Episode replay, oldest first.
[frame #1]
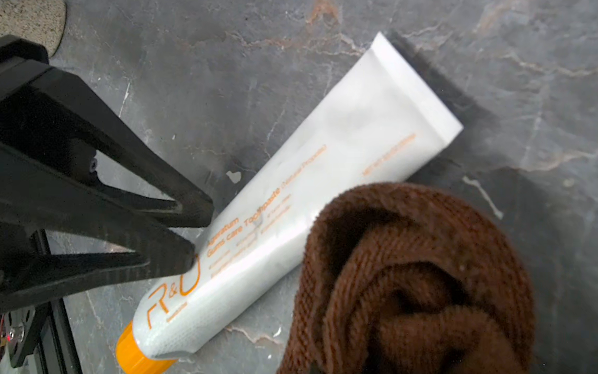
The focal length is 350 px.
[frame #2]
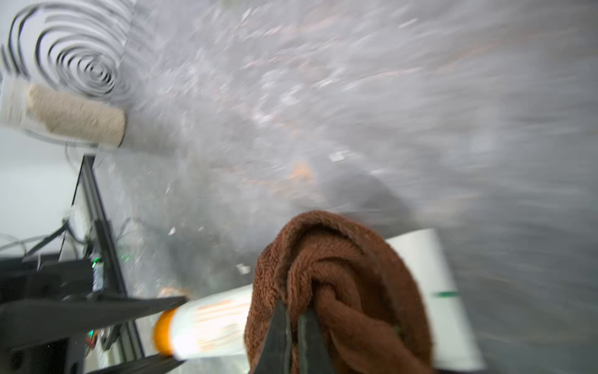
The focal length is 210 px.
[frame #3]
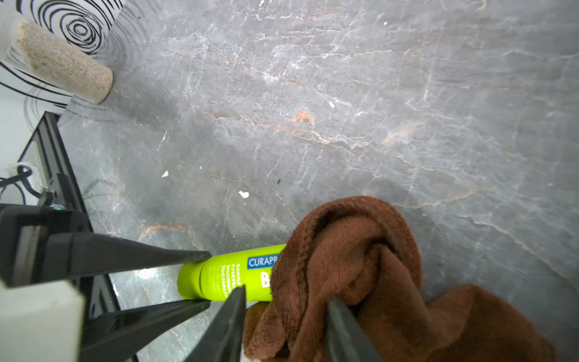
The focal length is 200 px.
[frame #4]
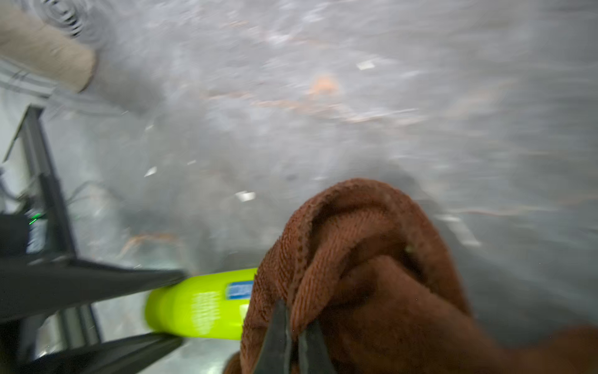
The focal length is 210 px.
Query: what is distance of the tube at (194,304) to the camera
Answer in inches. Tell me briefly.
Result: It's 4.4 inches away.
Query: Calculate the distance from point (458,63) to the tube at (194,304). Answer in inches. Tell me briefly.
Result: About 6.9 inches, straight-line.
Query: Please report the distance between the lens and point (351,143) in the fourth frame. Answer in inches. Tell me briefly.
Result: The depth is 4.6 inches.
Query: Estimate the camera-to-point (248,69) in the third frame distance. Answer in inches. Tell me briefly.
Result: The depth is 8.5 inches.
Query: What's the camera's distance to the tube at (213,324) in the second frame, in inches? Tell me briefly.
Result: About 4.6 inches from the camera.
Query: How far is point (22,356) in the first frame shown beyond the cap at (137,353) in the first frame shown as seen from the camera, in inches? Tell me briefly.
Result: 6.8 inches farther.
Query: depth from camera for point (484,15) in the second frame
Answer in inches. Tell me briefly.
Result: Roughly 3.5 inches.
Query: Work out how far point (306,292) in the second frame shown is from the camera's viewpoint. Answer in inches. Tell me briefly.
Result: The camera is 3.1 inches from point (306,292) in the second frame shown.
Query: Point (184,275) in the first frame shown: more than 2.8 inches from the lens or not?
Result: Yes.
